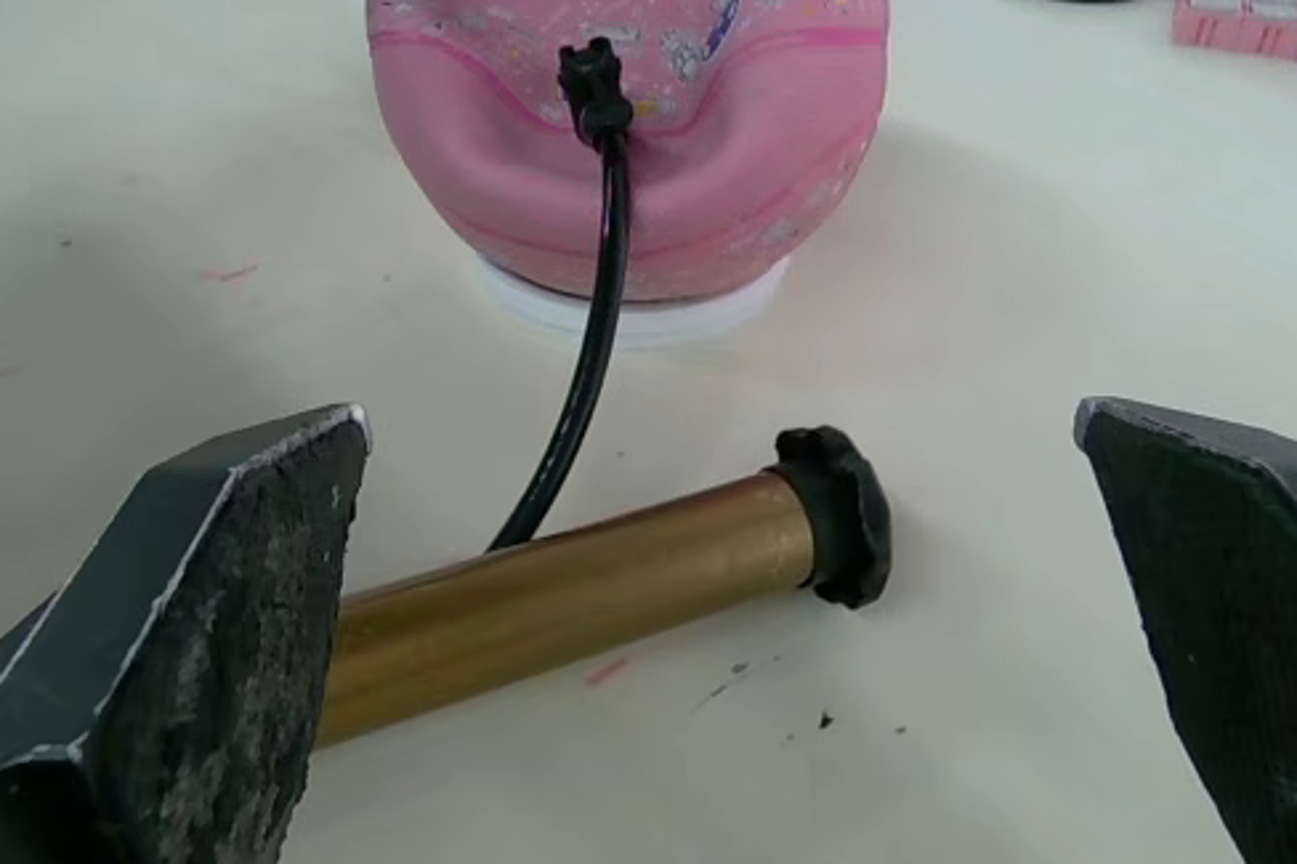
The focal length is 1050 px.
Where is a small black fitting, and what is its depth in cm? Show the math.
Position in the image: (822, 463)
Edges: (811, 432), (867, 603)
Span in pixels = √((867 − 811)² + (603 − 432)²) = 180 px
Actual span ≈ 4.4 cm
Depth = focal length × actual span ÷ span in pixels = 1050 × 4.4 ÷ 180 = 25.7 cm
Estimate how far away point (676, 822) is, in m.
0.216
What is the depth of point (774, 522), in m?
0.253
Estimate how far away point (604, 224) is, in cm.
28.3
